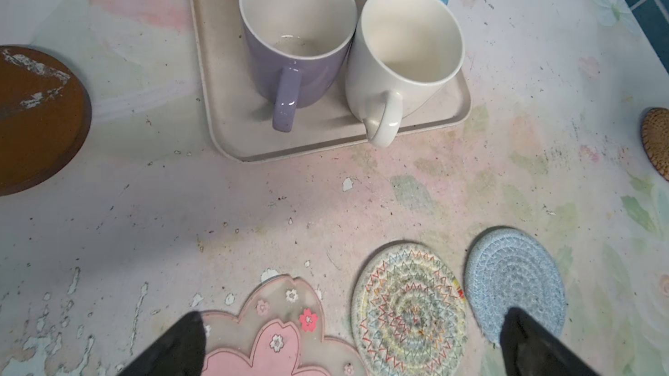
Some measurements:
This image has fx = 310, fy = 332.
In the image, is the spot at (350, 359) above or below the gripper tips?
below
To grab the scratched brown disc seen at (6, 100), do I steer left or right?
left
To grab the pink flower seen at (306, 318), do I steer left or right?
left
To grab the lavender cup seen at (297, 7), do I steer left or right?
left
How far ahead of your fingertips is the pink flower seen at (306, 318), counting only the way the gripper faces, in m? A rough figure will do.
0.10 m
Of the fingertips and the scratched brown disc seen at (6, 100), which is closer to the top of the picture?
the scratched brown disc seen at (6, 100)
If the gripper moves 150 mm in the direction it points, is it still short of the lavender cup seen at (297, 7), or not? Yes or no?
yes
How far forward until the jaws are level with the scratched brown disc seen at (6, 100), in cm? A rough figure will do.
16 cm
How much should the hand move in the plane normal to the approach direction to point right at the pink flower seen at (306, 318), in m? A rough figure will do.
0.03 m to the left, 0.13 m down
